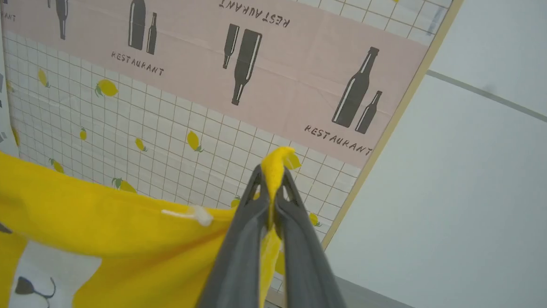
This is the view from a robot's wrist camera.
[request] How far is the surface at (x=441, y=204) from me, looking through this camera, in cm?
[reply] Looks like 76.1 centimetres.
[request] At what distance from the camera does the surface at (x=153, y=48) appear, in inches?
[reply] 23.7 inches from the camera.
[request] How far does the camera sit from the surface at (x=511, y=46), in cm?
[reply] 57.0 centimetres from the camera.
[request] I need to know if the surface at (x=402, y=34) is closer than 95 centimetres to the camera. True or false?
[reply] True
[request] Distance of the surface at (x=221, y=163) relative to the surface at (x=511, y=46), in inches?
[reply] Close to 32.2 inches.
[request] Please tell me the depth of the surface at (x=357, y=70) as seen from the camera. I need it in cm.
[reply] It's roughly 52.9 centimetres from the lens.
